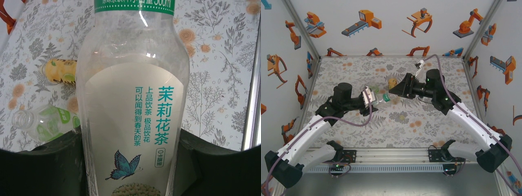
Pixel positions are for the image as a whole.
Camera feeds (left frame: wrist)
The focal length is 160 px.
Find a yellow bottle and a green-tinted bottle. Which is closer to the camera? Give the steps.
Yellow bottle: at (61, 70), depth: about 37.0 cm
Green-tinted bottle: at (49, 122), depth: about 27.2 cm
Depths: 27.2 < 37.0
Answer: green-tinted bottle
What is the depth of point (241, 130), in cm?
31.0
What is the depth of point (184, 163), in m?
0.081
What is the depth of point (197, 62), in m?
0.364
